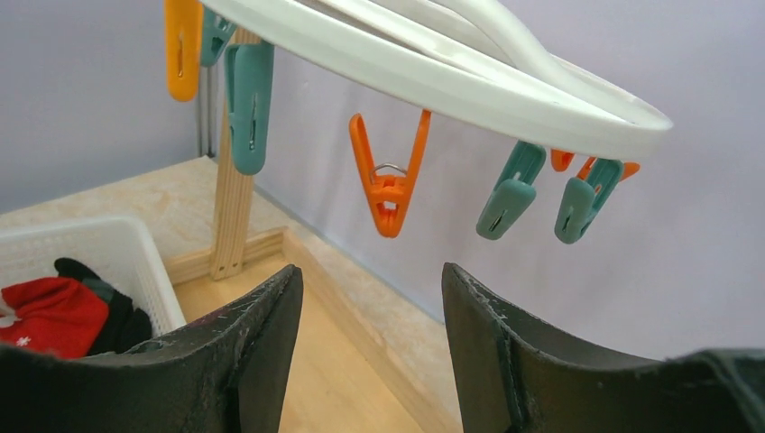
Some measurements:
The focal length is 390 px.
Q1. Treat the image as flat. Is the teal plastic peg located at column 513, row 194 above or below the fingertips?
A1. The teal plastic peg located at column 513, row 194 appears above the fingertips in the image.

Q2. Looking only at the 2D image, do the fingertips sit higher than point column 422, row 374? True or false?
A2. True.

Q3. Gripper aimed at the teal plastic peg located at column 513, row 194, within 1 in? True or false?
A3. False.

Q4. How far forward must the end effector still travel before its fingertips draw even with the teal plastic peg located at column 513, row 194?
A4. Something like 0.039 m.

